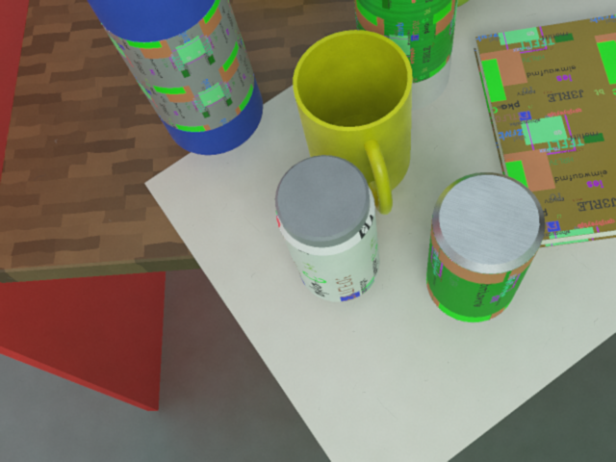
How much distance separates the camera from the mug at column 354, row 97? 55.7 cm
nearer the camera? pixel column 578, row 226 or the jar at column 329, row 226 The jar at column 329, row 226
Which is nearer to the camera, would you say: pixel column 225, row 50 or pixel column 533, row 227? Pixel column 533, row 227
Compute the depth of the can at column 481, row 244 in camera coordinates. 40.0 cm
is pixel column 357, row 109 closer than 90 cm to the camera
True or false? True
Depth reading at pixel column 415, row 29? 48.3 cm
